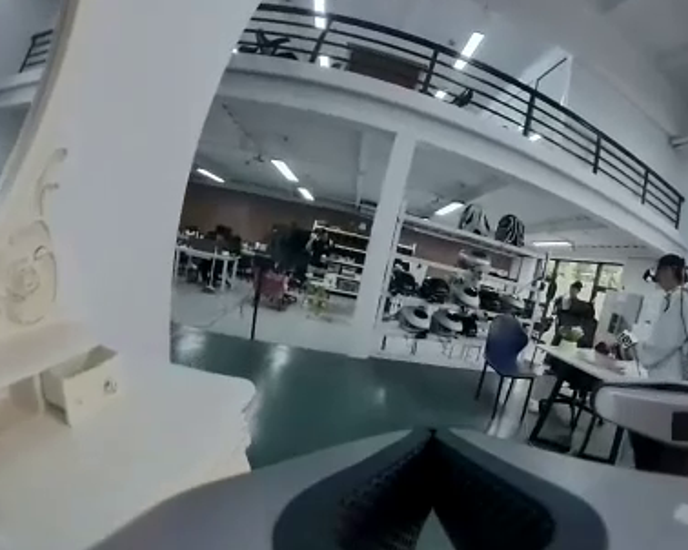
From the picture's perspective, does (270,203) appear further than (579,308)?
Yes

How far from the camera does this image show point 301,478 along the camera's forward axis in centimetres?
6.9

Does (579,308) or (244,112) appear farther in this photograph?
(244,112)

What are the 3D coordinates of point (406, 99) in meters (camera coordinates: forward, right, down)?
(2.393, 0.509, -1.694)

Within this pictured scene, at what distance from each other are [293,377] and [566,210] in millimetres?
3932

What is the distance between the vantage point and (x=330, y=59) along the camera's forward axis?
2630 mm

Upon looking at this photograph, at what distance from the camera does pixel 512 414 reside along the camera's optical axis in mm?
1843

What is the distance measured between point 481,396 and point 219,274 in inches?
182.46

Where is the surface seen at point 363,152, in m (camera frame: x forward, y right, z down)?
(3.412, 0.189, -1.555)

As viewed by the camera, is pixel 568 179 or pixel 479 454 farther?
pixel 568 179

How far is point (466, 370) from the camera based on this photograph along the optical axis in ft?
9.197

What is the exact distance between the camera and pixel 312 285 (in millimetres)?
4923

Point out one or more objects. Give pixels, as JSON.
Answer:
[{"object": "tabletop", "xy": [6, 459]}]

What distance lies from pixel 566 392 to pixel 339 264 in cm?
382.0

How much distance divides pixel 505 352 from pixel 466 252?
1237 mm

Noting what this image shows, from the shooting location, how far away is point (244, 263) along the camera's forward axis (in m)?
5.223

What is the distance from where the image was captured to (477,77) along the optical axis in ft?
8.509

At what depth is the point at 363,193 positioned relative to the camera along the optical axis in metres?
4.747
